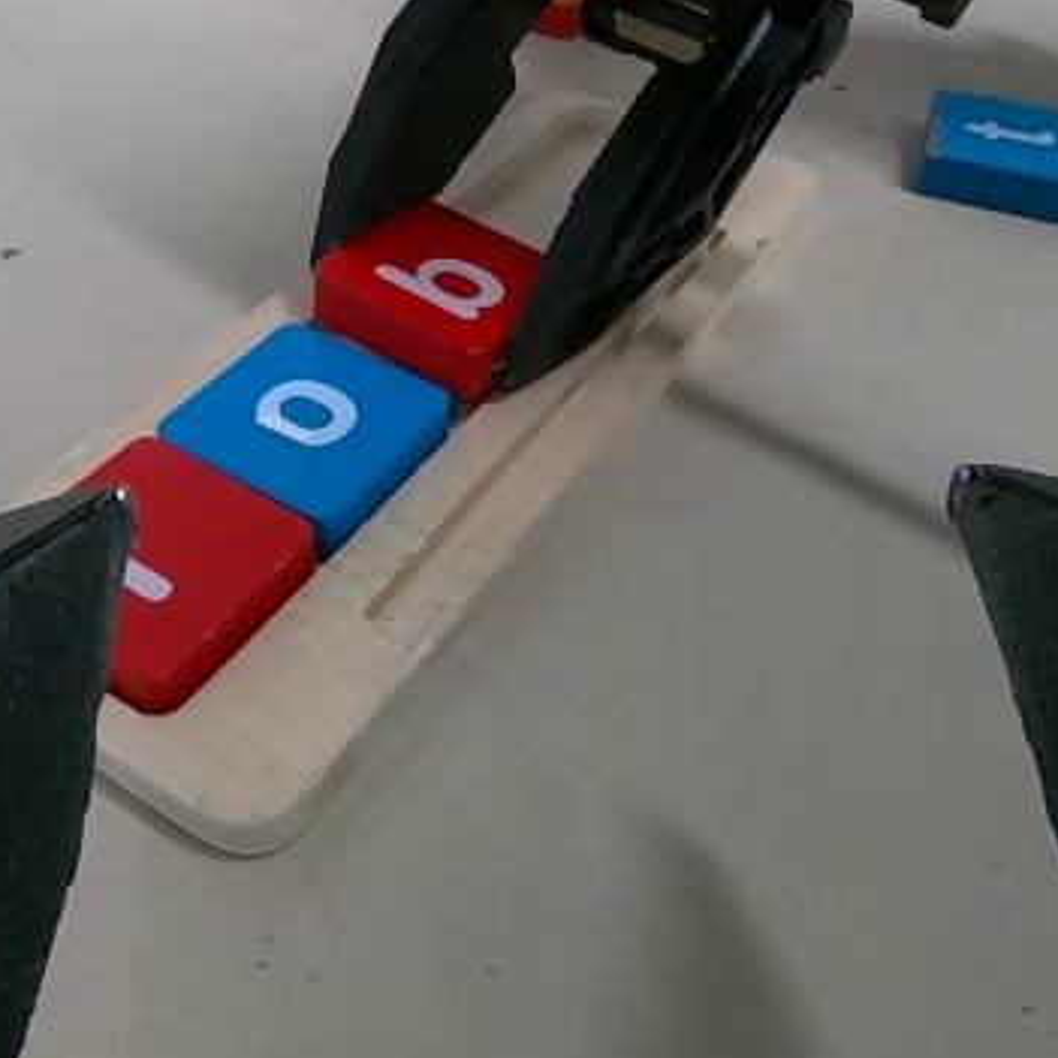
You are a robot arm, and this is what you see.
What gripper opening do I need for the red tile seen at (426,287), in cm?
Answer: About 3.1cm
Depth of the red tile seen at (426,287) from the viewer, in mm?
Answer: About 188mm
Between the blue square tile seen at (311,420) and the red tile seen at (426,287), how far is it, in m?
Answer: About 0.031m
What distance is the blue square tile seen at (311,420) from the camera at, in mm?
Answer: About 174mm
